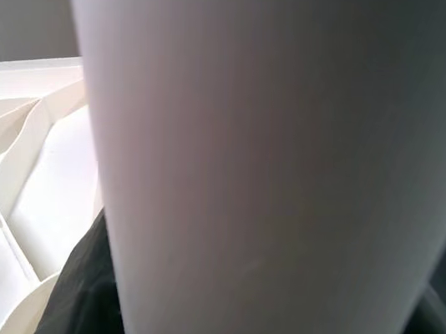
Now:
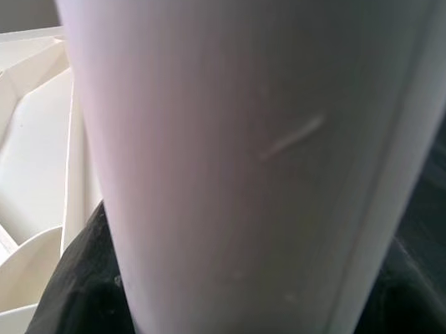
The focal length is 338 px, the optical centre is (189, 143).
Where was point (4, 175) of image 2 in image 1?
[32, 200]
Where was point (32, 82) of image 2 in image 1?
[66, 109]
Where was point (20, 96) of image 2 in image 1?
[54, 122]
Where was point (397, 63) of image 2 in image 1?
out of view
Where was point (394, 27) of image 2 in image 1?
out of view
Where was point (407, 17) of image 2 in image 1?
out of view
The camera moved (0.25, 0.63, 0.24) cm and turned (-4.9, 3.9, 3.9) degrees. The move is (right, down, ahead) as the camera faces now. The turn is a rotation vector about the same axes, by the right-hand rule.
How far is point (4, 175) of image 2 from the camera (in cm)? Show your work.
Match in image 1: (32, 200)
Lens distortion: small
Without the rotation = (32, 200) rotated by (4.9, -3.9, -3.9) degrees = (9, 184)
Disparity in y = 184 - 175 = 9 px, too small to triangulate
Depth by eye ≈ 22.7 cm
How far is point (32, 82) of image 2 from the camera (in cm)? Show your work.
Match in image 1: (66, 109)
Lens distortion: small
Without the rotation = (66, 109) rotated by (4.9, -3.9, -3.9) degrees = (34, 88)
Disparity in y = 88 - 82 = 6 px, too small to triangulate
Depth by eye ≈ 35.2 cm
